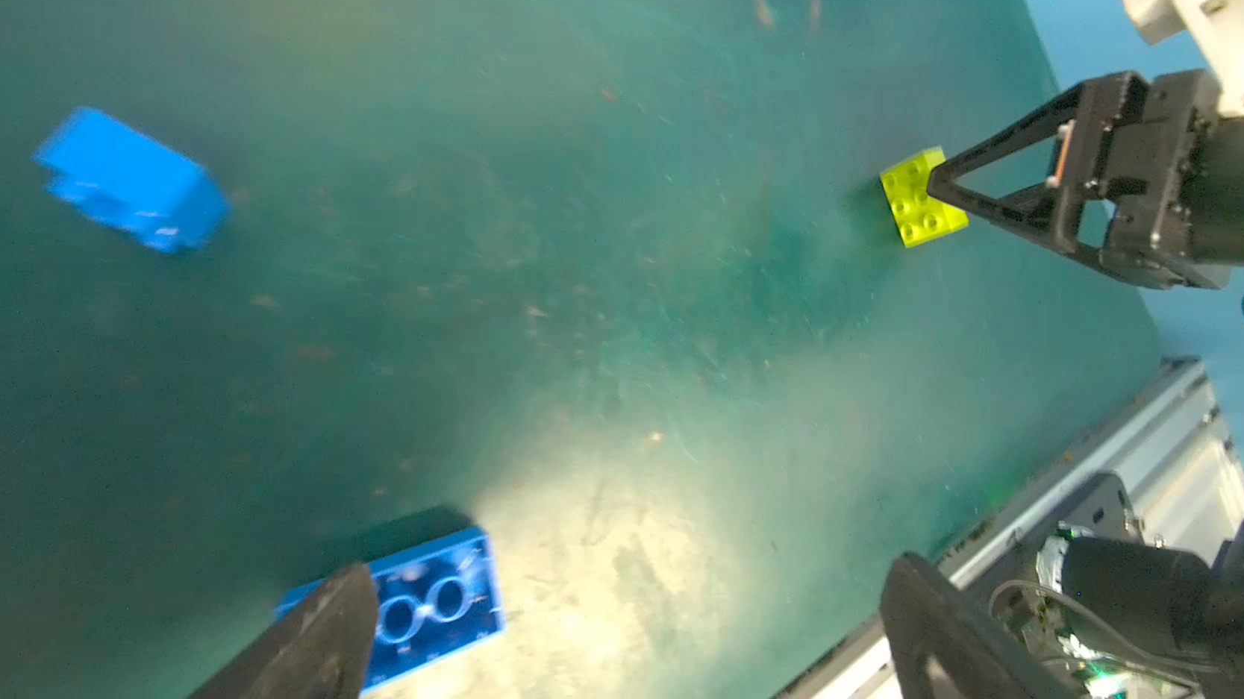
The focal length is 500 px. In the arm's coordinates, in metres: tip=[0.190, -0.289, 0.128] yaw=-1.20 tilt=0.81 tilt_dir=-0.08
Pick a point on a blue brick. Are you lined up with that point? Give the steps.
Blue brick: pixel (132, 184)
Spot straight below the gripper: (495, 497)
Gap right in the picture ≈ -0.115 m
Gap up in the picture ≈ 0.090 m
Picture right, in the arm's axes = (cos(yaw), sin(yaw)) = (cos(-1.20), sin(-1.20)) = (0.362, -0.932)
Picture up, in the arm's axes = (-sin(yaw), cos(yaw)) = (0.932, 0.362)
Move = gap right × picture right + gap up × picture up = -0.115 × (0.362, -0.932) + 0.090 × (0.932, 0.362) = (0.042, 0.140) m
Goal = tip + move = (0.190, -0.289) + (0.042, 0.140) = (0.232, -0.149) m
Length of the move = √(0.042² + 0.140²) = 0.146 m
Lined up (within 0.02 m)? 0.146 ≥ 0.02, so no
